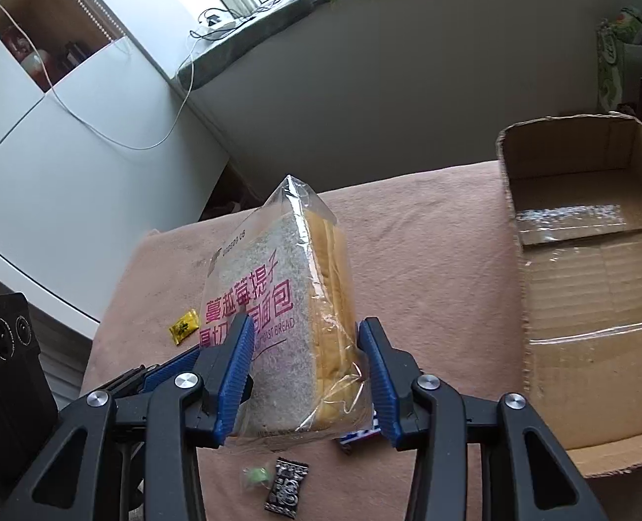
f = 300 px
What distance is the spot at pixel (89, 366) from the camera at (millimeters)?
418
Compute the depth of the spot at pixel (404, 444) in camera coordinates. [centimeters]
6.9
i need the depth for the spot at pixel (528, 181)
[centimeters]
23.9
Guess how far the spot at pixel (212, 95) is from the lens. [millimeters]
697
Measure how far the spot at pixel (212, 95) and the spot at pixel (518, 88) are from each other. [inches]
31.3
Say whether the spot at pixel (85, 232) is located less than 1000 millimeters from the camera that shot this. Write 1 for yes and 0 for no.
1
